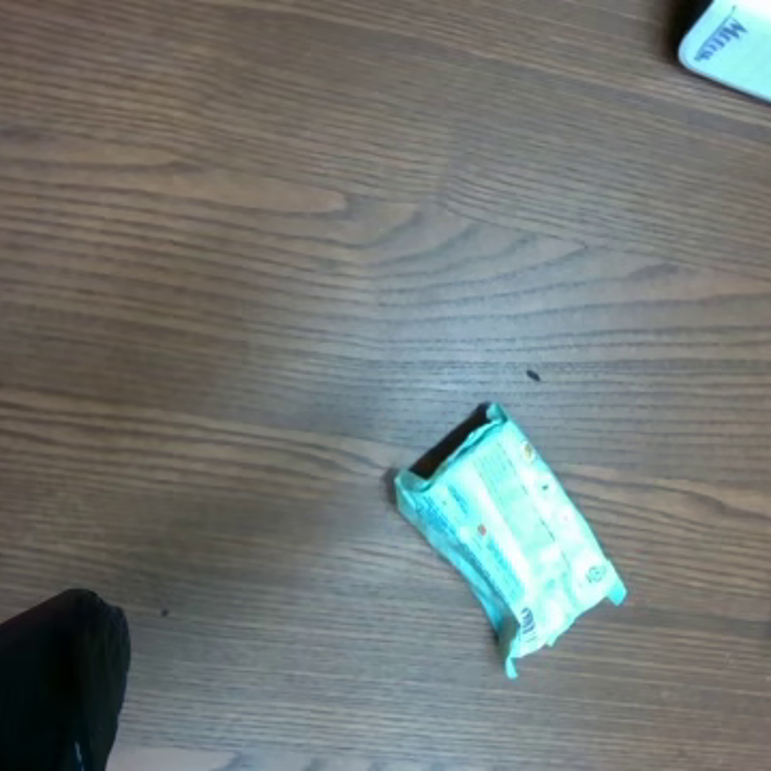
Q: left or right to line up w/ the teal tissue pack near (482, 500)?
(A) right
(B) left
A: A
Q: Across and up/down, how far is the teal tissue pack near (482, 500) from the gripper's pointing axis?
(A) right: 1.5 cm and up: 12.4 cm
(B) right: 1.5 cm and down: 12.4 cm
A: B
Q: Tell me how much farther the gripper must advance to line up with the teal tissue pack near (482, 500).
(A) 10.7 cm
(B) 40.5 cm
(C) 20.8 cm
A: C
